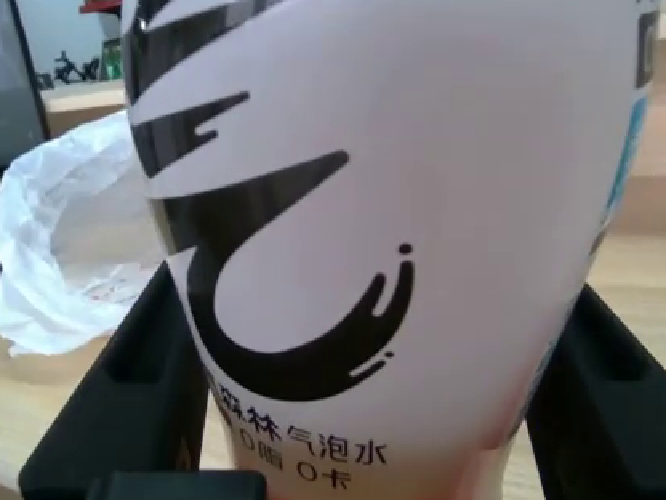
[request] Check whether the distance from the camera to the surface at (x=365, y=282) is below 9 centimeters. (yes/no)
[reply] yes
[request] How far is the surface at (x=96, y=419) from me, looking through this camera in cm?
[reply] 7.5
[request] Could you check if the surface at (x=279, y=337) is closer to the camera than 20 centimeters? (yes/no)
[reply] yes
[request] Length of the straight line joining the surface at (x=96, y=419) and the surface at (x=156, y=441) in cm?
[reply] 1.0
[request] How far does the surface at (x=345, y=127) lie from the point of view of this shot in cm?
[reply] 5.6
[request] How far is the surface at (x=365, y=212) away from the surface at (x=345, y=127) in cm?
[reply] 1.0
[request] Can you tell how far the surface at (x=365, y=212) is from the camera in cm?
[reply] 6.1
